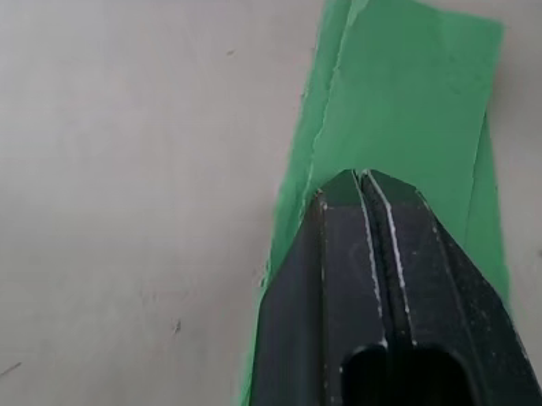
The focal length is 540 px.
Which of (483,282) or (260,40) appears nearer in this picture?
(483,282)

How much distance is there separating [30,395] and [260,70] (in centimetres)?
7.5

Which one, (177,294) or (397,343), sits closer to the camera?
(397,343)

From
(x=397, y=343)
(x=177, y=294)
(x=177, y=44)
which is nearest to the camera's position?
(x=397, y=343)

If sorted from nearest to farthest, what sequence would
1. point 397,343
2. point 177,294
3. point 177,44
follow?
point 397,343 → point 177,294 → point 177,44

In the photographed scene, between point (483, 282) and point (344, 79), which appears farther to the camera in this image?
point (344, 79)

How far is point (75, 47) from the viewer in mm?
120

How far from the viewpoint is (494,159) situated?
0.11m

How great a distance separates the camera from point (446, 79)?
0.375ft

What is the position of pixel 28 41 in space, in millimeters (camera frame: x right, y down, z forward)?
(-53, -35, 119)

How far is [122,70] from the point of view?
0.12 m

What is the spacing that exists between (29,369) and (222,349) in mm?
30

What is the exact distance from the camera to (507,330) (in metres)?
0.06

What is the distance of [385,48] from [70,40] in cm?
7.0

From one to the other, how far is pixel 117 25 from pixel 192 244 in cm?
5.7

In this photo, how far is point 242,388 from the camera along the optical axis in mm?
91

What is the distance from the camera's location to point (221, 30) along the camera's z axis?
12.4cm

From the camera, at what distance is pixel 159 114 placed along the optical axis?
113 millimetres

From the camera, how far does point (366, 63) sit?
114mm

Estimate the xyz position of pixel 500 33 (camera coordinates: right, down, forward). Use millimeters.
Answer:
(57, -42, 127)

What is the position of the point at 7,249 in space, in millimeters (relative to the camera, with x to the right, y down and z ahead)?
(-46, 8, 99)

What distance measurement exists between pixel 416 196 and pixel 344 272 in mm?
22

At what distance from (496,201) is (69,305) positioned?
3.24 inches
